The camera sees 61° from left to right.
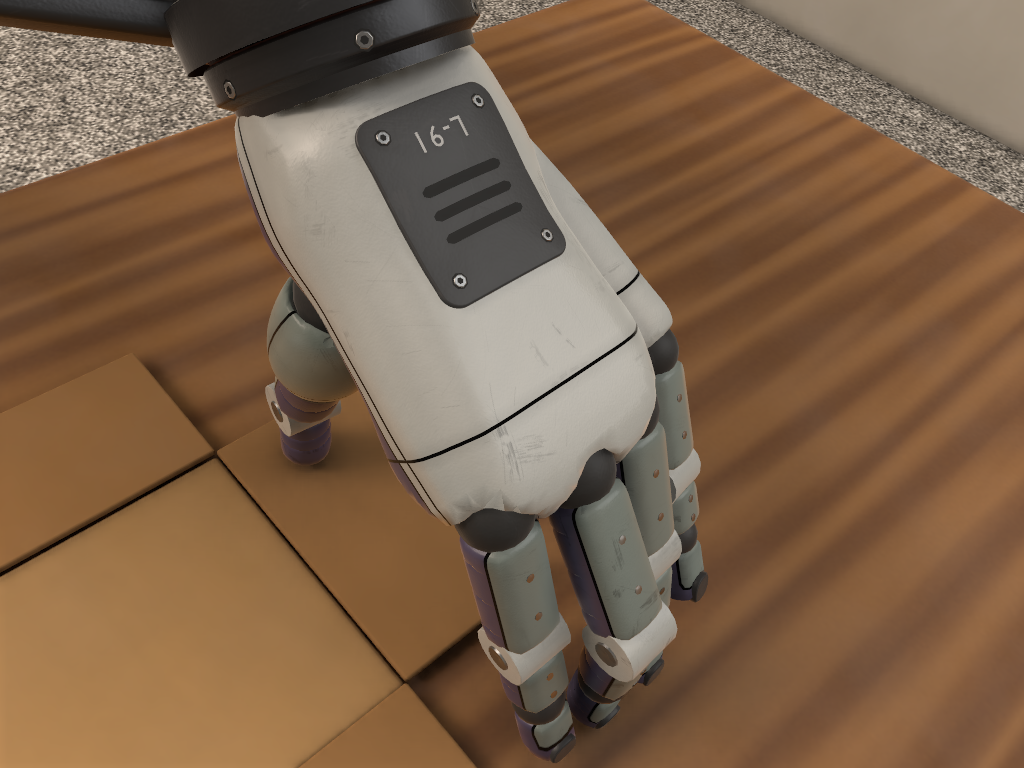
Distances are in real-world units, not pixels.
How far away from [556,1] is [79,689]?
7.443ft

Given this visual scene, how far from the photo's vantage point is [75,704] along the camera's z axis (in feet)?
0.756

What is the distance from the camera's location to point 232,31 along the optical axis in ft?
0.523

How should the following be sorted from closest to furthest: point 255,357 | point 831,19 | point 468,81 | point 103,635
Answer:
point 468,81, point 103,635, point 255,357, point 831,19

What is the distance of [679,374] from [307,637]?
0.129 m

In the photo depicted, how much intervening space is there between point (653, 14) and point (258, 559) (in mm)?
419

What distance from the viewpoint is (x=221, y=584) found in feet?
0.842

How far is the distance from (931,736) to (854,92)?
6.946ft

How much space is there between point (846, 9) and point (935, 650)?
2.211m

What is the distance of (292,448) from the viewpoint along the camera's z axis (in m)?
0.274

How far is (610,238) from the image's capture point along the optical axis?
0.205 metres

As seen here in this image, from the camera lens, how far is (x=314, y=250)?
17.1cm

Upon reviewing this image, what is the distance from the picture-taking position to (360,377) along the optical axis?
0.577 feet

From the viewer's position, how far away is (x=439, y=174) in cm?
17.3

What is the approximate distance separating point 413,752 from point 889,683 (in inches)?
5.63

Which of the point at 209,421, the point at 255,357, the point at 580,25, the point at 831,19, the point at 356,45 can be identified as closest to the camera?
the point at 356,45

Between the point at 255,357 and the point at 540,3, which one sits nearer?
the point at 255,357

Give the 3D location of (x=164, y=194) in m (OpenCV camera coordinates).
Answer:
(-0.148, -0.081, 0.373)

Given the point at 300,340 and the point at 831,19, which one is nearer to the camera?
the point at 300,340

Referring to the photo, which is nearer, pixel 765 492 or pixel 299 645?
pixel 299 645

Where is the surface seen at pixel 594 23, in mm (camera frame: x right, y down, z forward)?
(49, -213, 516)

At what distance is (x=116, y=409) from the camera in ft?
0.953

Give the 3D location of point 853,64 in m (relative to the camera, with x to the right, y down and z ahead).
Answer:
(0.849, -0.795, 2.177)
